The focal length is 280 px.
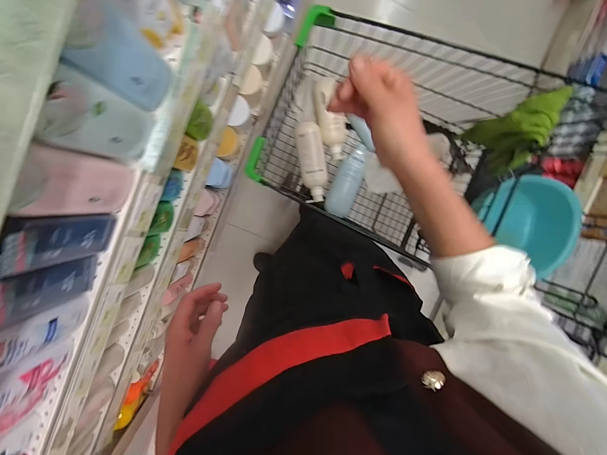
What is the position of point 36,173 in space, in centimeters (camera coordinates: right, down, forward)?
(-29.1, -5.9, 31.0)

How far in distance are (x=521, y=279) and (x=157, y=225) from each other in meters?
0.718

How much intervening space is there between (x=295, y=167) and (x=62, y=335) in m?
0.632

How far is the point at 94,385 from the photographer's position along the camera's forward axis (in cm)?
71.4

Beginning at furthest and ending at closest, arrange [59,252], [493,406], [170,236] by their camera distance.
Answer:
[170,236]
[59,252]
[493,406]

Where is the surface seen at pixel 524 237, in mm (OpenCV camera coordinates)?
(525, 23, 674)

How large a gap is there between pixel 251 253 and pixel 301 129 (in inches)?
26.30

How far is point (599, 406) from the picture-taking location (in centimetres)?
16.4

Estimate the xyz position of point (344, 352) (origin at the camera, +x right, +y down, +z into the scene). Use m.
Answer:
(0.031, 0.093, 0.210)

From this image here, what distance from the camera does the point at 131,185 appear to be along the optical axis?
1.611 ft

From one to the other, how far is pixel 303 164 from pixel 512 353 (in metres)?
0.653

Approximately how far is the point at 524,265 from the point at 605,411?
7.31 inches

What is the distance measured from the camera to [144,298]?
80.1 cm

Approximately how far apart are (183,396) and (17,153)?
0.889 ft

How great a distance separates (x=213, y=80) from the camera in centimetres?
67.0

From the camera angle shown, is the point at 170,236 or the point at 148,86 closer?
the point at 148,86

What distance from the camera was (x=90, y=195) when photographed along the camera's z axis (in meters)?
0.402

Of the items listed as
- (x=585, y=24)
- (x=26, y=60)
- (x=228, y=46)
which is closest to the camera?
(x=26, y=60)

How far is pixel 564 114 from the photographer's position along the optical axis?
114.8 cm

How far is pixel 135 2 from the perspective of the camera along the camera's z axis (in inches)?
14.13

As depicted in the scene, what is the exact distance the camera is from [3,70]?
20.6 centimetres

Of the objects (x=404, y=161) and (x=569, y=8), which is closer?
(x=404, y=161)

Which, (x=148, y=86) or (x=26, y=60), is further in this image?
(x=148, y=86)
